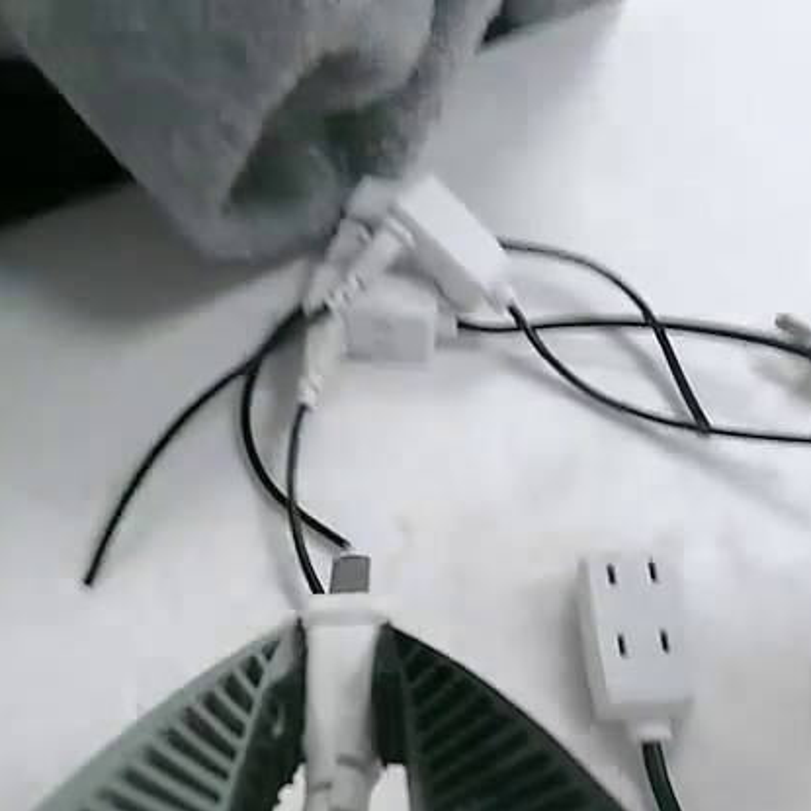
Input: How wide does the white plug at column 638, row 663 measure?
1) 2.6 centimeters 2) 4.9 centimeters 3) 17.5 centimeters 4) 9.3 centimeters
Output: 1) 2.6 centimeters
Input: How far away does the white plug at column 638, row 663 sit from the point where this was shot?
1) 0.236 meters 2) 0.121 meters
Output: 1) 0.236 meters
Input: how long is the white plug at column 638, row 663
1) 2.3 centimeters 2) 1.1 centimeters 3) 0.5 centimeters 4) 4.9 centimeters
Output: 4) 4.9 centimeters
